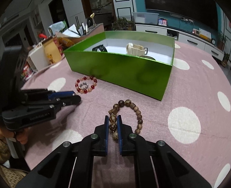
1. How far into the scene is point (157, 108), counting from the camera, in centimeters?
14.6 centimeters.
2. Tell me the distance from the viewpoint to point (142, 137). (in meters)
0.074 meters.
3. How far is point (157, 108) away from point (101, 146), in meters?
0.116 meters.
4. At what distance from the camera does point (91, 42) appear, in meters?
0.294 meters.
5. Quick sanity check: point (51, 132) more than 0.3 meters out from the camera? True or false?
False.
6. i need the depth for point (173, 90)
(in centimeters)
16.6 centimeters.
